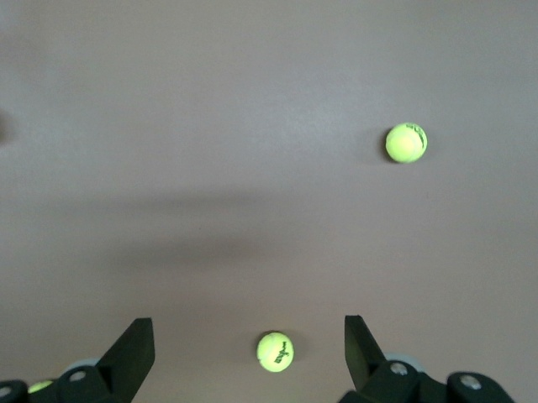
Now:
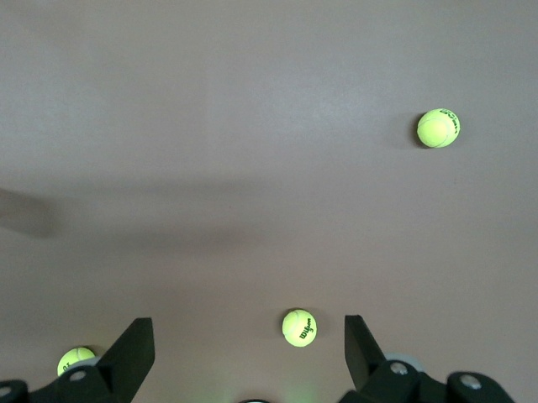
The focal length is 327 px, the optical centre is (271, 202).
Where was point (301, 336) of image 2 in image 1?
[276, 360]
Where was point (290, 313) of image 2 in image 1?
[265, 336]
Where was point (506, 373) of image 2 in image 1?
hidden
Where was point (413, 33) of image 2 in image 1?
[376, 49]
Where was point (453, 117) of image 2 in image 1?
[419, 131]
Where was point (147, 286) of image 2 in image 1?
[117, 313]
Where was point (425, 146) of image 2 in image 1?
[395, 161]
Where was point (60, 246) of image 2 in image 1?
[24, 274]
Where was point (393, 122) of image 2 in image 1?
[362, 138]
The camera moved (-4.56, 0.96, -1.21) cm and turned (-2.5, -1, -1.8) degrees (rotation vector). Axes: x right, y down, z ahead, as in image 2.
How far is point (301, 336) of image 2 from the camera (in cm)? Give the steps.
Same point in image 1: (276, 360)
Lens distortion: small
With the camera's turn undone = (276, 360) rotated by (2.5, 1, 1.8) degrees = (277, 343)
Shift in x = 277 − 301 = -24 px
Pixels from centre = 277 − 271 = 6 px
Depth = (focal length × move right − pixels from centre × move ahead) / shift = (327 × (-4.56) − 6 × (-1.21)) / (-24) = (-1491.12 − (-7.26)) / (-24) = -1483.86 / (-24) = 61.8 cm
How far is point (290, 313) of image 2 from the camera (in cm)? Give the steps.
Same point in image 1: (265, 336)
Lens distortion: small
With the camera's turn undone = (265, 336) rotated by (2.5, 1, 1.8) degrees = (267, 319)
Shift in x = 267 − 290 = -23 px
Pixels from centre = 267 − 271 = -4 px
Depth = (focal length × move right − pixels from centre × move ahead) / shift = (327 × (-4.56) − (-4) × (-1.21)) / (-23) = (-1491.12 − 4.84) / (-23) = -1495.96 / (-23) = 65.0 cm
